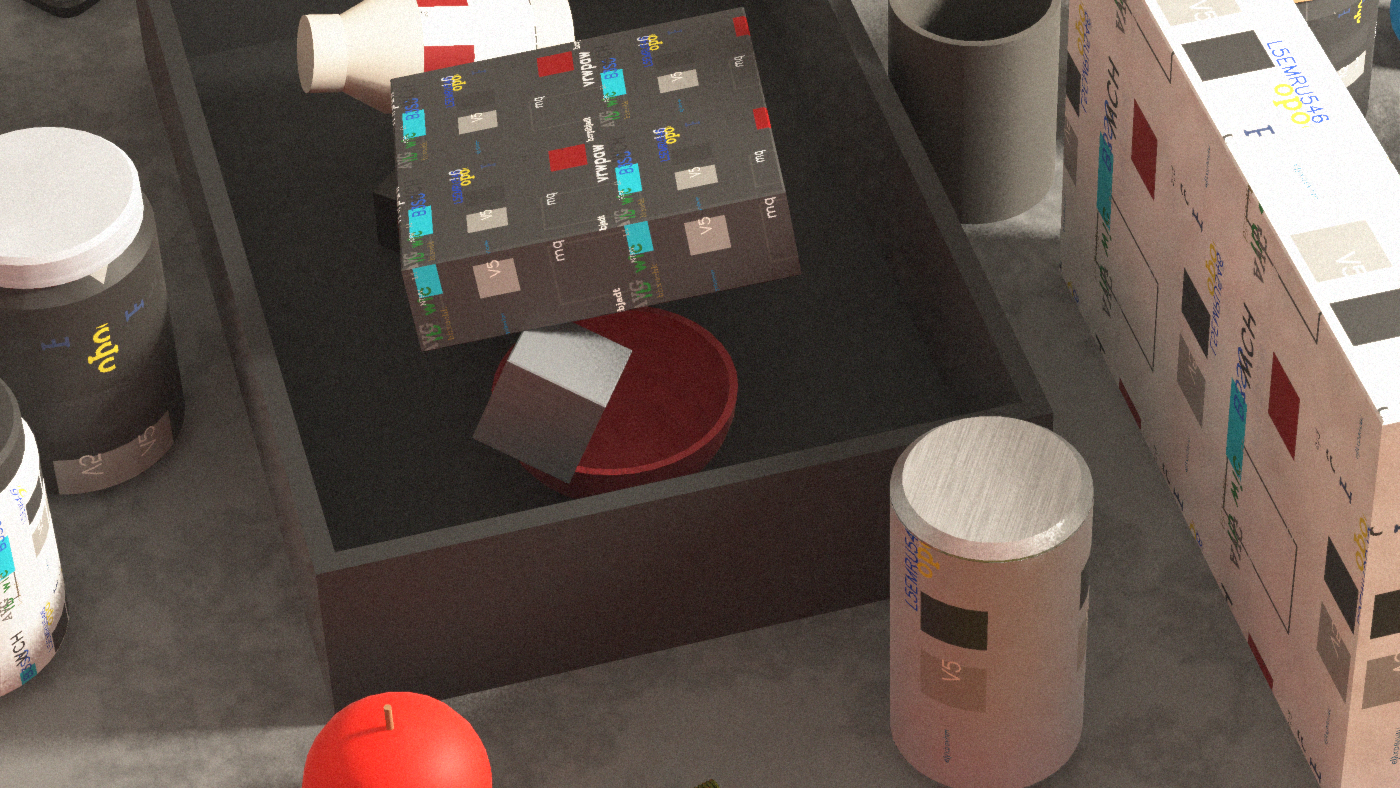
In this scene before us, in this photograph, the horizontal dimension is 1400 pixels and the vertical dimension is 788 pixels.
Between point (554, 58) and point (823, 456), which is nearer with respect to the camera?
point (823, 456)

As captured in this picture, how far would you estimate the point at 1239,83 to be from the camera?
54.64 inches

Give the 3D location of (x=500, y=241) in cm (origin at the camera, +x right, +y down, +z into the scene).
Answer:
(-6.9, -5.3, 144.7)

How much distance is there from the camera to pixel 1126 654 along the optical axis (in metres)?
1.46

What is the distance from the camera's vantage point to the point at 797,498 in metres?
1.43

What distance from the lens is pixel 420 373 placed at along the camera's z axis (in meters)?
1.57

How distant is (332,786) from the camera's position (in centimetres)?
136.1

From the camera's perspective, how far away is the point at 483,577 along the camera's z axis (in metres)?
1.42

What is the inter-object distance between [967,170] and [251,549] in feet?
1.04

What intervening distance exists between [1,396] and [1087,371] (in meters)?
0.41

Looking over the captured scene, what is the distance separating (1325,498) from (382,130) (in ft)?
1.59

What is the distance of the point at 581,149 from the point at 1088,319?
0.702 ft

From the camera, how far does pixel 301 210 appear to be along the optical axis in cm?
163.6

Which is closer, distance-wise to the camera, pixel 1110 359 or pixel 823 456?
pixel 823 456

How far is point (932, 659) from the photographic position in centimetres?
137.0

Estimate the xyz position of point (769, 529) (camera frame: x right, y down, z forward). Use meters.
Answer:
(0.024, 0.047, 1.439)

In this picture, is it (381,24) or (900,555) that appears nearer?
(900,555)
